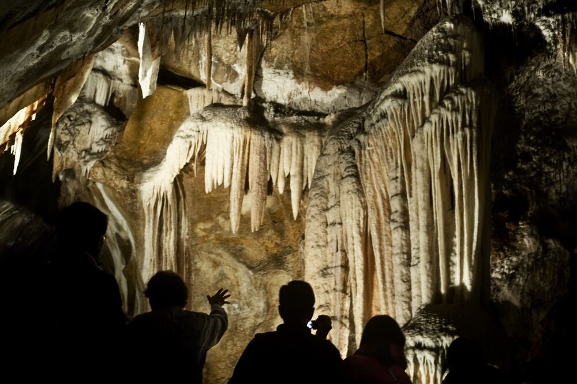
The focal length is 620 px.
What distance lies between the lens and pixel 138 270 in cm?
799

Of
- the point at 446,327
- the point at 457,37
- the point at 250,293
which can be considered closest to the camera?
the point at 446,327

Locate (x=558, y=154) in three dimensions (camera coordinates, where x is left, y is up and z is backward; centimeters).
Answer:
(-230, 32, -529)

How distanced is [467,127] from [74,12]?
125 inches

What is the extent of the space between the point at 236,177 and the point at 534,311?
3282 mm

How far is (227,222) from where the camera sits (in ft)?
26.1

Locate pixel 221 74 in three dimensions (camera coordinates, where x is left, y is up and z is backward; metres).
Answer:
(0.78, 1.37, -7.28)

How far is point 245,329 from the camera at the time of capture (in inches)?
324

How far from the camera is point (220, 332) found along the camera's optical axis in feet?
8.99

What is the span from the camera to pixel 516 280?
4.99 meters

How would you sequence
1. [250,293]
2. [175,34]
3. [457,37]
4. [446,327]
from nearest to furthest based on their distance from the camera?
[446,327] → [457,37] → [175,34] → [250,293]

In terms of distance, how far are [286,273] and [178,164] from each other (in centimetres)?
200

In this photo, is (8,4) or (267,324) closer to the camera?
(8,4)

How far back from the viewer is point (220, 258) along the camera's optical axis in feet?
26.9

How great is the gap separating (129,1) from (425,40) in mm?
2629

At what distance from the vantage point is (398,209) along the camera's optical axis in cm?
481

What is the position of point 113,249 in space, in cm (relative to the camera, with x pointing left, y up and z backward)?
(240, -79, -855)

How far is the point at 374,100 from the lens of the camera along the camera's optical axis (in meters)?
5.74

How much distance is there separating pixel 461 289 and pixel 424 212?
2.08 feet

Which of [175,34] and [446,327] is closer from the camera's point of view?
[446,327]

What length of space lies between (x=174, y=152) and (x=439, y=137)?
3430mm

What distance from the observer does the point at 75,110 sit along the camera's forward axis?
24.4 feet

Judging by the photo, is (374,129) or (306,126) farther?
(306,126)
